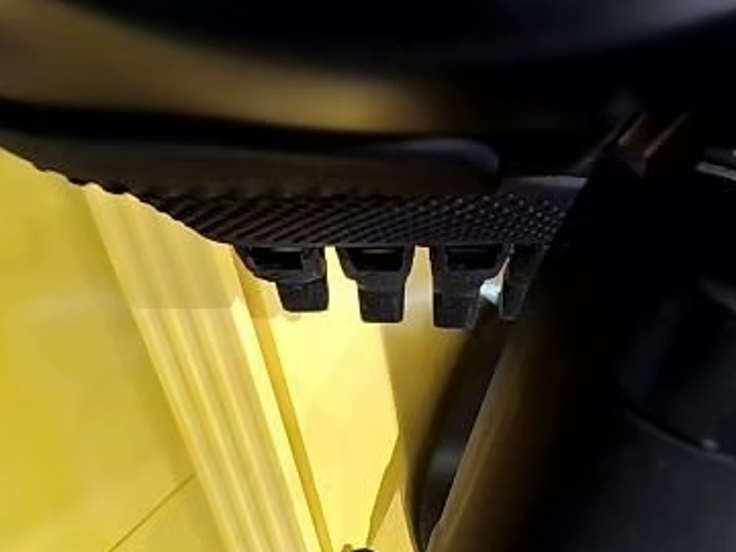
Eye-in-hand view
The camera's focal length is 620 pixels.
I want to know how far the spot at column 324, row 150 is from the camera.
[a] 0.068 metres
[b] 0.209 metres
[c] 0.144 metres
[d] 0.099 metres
a
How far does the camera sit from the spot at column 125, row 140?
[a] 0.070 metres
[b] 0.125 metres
a
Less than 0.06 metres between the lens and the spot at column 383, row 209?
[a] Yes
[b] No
b
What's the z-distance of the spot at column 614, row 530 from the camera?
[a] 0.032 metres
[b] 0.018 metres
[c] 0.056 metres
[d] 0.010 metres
c
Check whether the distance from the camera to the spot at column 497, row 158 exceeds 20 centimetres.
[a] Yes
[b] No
b
